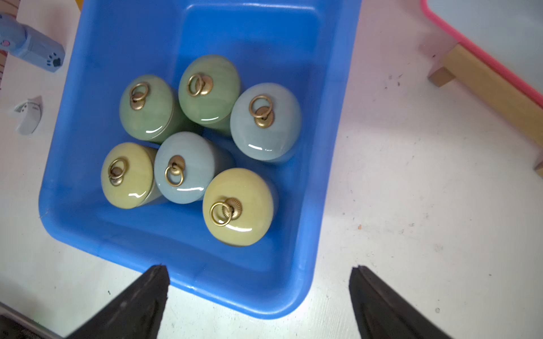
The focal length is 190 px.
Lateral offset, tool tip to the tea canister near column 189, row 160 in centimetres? Left 8.7 cm.
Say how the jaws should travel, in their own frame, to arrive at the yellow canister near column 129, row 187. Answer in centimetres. Left 16.6 cm, down 3.5 cm and forward 13.4 cm.
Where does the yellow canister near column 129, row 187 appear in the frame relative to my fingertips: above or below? Above.
